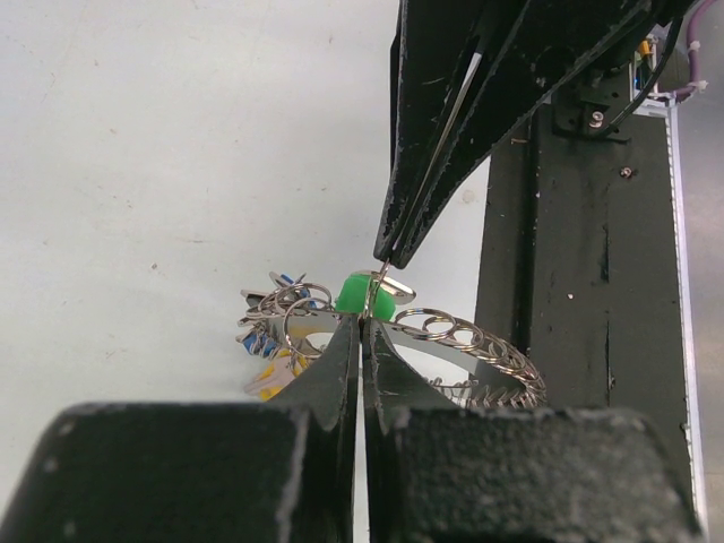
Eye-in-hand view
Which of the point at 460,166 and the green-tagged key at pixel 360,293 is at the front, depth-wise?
The point at 460,166.

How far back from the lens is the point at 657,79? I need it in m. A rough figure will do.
Around 0.42 m.

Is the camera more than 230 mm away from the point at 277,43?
Yes.

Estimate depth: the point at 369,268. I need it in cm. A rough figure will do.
Around 35 cm.

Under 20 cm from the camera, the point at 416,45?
Yes.

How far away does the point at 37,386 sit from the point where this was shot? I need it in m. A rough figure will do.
Around 0.31 m.

